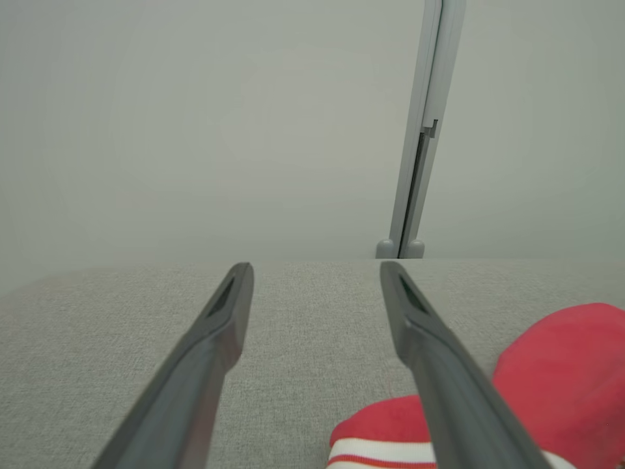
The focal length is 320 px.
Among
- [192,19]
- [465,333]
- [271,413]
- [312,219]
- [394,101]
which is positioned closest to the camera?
[271,413]

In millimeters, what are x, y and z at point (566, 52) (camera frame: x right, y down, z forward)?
(475, -343, 576)

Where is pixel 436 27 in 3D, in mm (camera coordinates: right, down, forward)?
(219, -367, 564)

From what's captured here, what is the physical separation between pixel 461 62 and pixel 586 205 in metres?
0.47

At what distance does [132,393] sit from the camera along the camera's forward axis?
0.22m

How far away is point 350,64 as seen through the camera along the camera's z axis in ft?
1.91

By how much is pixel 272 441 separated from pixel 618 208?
3.137 feet

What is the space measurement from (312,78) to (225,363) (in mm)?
601

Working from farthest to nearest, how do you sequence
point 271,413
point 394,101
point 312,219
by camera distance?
point 312,219 → point 394,101 → point 271,413

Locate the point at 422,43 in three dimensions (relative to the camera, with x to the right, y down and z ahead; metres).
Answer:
(0.197, -0.341, 0.572)

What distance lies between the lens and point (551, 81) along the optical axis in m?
0.60

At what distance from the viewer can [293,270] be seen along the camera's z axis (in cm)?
38.0

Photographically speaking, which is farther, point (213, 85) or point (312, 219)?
point (312, 219)

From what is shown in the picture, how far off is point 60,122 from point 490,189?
87.5 cm

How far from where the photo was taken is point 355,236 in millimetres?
739

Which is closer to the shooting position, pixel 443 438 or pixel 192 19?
pixel 443 438

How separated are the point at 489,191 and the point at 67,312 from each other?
76.0cm

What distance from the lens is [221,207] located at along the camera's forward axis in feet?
2.27

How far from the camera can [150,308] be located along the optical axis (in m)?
0.31

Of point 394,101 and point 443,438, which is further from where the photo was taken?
point 394,101

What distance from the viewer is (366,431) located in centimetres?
15.9

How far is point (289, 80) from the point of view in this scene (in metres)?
0.59

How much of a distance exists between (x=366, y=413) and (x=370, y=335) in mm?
104
